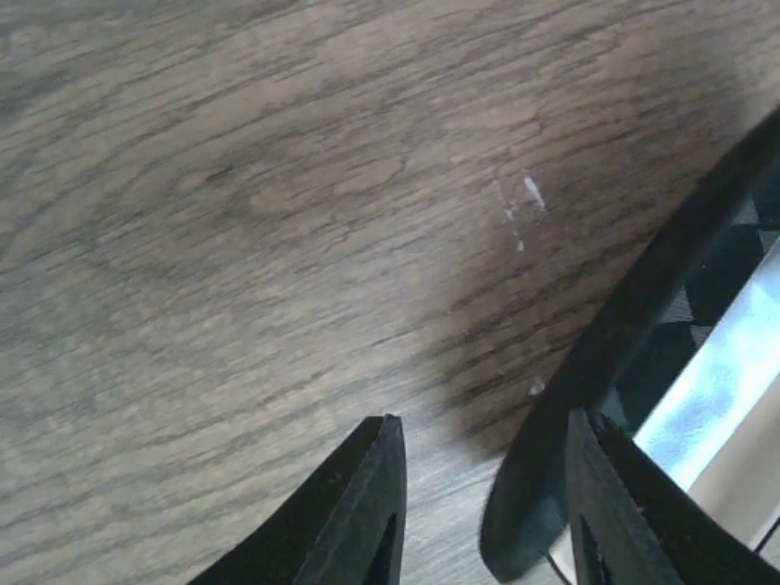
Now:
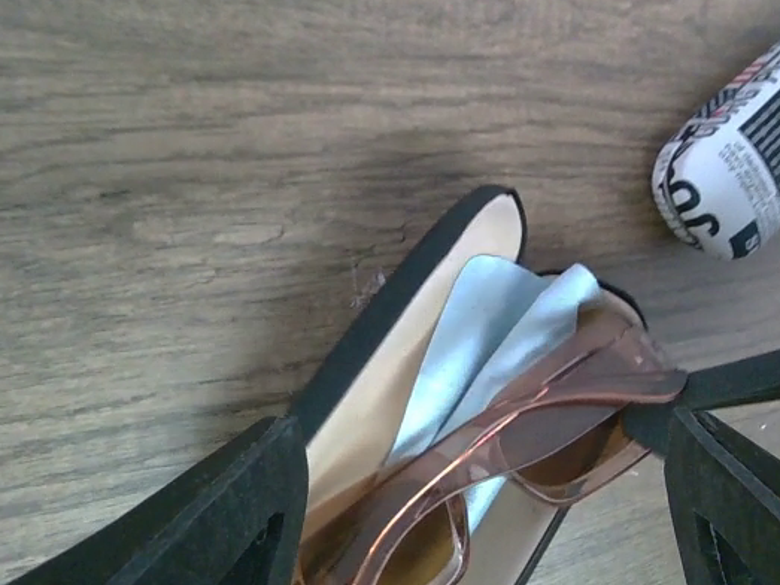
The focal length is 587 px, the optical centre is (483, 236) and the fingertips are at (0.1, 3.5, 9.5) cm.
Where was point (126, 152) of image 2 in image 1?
[214, 125]
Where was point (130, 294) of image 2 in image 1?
[273, 274]
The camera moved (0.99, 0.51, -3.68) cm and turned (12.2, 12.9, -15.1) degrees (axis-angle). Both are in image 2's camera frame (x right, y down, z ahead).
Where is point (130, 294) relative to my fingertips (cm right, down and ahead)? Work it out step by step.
Same point in image 1: (273, 274)
Lens distortion: small
With the camera's turn undone = (273, 274) rotated by (-12.2, -12.9, 15.1) degrees = (79, 330)
Shift in x = 79 - 130 = -51 px
Pixels from centre = 79 - 483 = -404 px
Depth = (focal length * move right - pixels from centre * move ahead) / shift = (587 * 0.99 - (-404) * (-3.68)) / (-51) = (581.13 - 1486.72) / (-51) = -905.59 / (-51) = 17.8 cm
Right of the camera = (x - centre x) * depth / focal length = (130 - 483) * 17.8 / 587 = -10.7 cm
Down from the camera = (y - centre y) * depth / focal length = (294 - 236) * 17.8 / 587 = 1.8 cm
From the fingertips = (right, down, depth) - fingertips = (-10.7, 1.8, 17.8) - (0.1, 3.5, 9.5) = (-10.8, -1.7, 8.3) cm
Is that point where the fingertips would close? no
